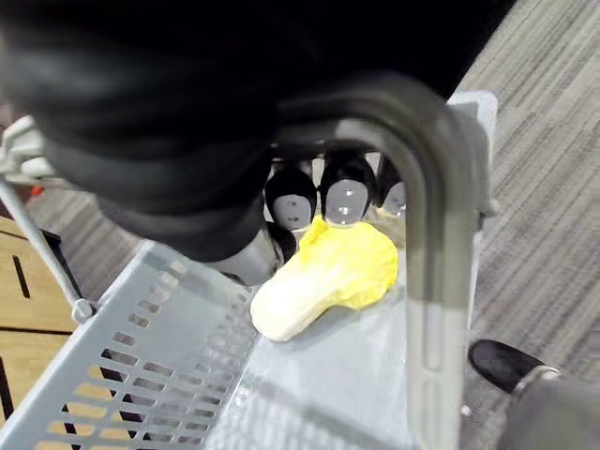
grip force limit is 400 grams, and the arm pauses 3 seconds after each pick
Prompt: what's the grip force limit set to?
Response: 400 grams

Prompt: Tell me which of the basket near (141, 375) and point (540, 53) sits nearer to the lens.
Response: The basket near (141, 375)

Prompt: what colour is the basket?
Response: light grey

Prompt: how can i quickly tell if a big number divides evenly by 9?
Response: add up its digits, and if that sum divides by 9 then the whole number does too.

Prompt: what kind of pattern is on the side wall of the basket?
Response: rows of small slotted holes

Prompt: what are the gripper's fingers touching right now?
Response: looks like a toy napa cabbage

